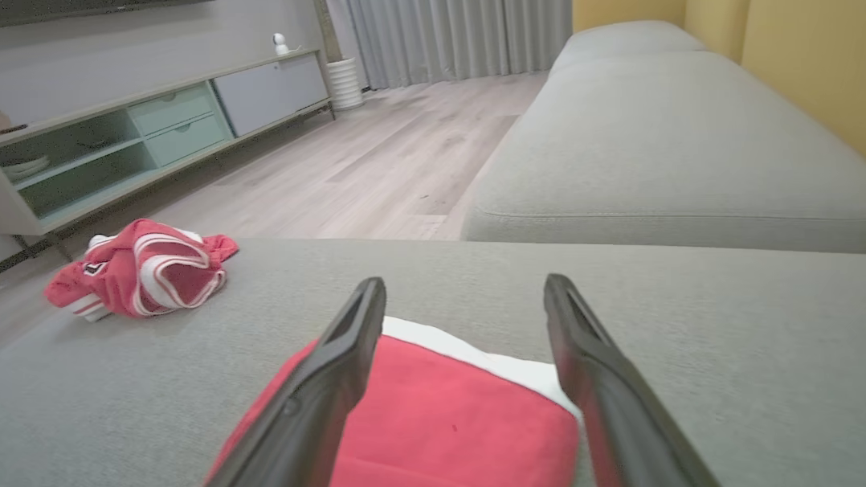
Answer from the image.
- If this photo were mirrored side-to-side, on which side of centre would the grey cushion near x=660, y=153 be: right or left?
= left
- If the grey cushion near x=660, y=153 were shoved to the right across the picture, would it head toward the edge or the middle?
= the edge
